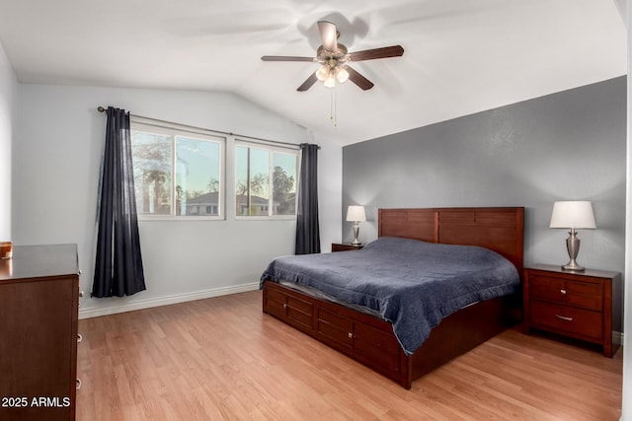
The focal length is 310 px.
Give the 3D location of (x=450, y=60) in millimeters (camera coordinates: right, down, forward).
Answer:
(1274, -1419, 2922)

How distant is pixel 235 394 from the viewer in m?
1.98

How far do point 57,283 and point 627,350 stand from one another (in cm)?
257

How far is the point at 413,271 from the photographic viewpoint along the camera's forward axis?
111 inches

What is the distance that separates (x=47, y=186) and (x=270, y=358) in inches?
113

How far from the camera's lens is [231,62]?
3.32 m

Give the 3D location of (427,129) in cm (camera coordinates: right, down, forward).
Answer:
(153, -111, 425)

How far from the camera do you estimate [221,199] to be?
173 inches

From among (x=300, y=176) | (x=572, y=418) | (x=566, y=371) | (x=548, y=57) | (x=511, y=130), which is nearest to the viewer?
(x=572, y=418)

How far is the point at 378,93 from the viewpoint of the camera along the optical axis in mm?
3734

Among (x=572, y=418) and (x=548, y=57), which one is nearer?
(x=572, y=418)

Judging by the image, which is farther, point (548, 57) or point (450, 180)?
point (450, 180)

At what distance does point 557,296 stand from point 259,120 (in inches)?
165

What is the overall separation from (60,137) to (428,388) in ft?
13.5

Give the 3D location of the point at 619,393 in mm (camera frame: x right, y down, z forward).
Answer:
(1943, 1175, 1978)

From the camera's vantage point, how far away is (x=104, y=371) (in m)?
2.26

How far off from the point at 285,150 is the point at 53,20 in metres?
3.20

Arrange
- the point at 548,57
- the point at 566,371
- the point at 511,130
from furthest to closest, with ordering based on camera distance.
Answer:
the point at 511,130, the point at 548,57, the point at 566,371

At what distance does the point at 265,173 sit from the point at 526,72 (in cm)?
347

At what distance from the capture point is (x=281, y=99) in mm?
4285

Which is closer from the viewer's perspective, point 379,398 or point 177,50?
point 379,398

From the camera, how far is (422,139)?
14.1 ft

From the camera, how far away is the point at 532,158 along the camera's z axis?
3287 mm
